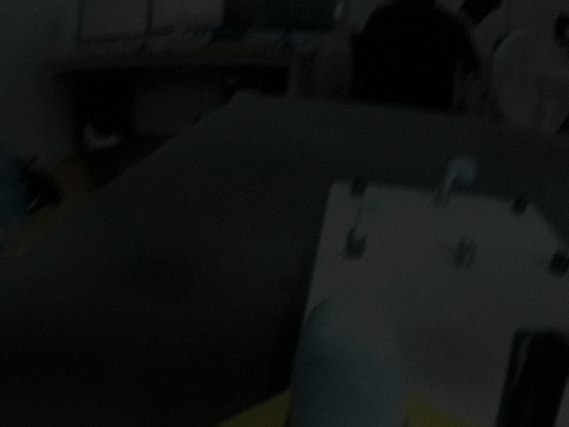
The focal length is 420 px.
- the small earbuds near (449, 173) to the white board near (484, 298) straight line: 111 millimetres
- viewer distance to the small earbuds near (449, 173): 267 millimetres
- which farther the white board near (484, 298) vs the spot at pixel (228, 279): the spot at pixel (228, 279)
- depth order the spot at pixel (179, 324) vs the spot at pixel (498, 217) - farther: the spot at pixel (498, 217)
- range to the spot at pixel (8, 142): 2153 millimetres
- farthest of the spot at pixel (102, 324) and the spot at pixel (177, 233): the spot at pixel (177, 233)
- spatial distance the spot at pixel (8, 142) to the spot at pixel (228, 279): 2622 millimetres
